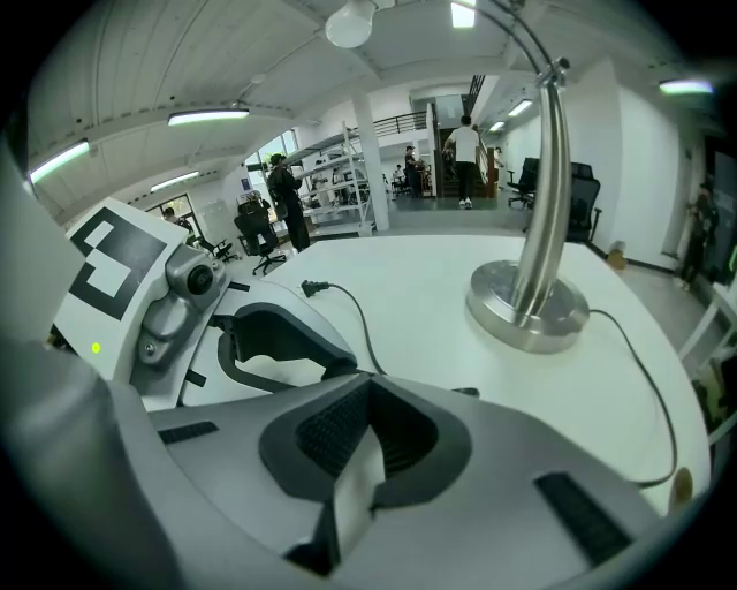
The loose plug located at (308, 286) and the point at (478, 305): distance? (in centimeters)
I'd say 24.5 cm.
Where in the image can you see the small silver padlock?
I don't see a small silver padlock.
